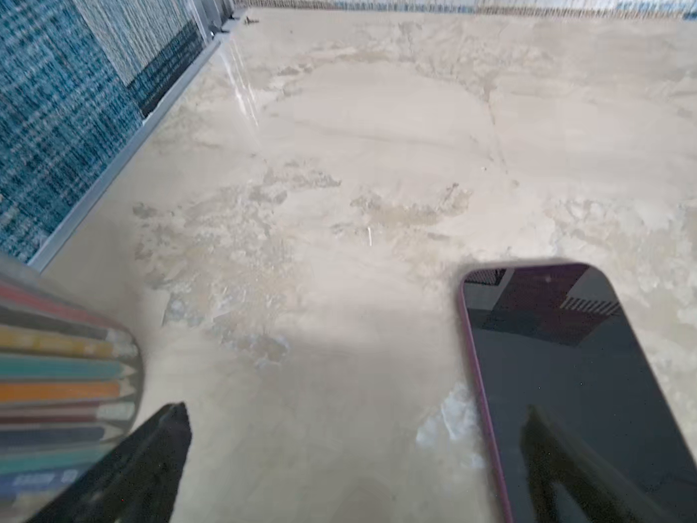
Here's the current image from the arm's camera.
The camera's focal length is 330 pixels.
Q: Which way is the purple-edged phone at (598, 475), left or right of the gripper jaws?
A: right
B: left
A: A
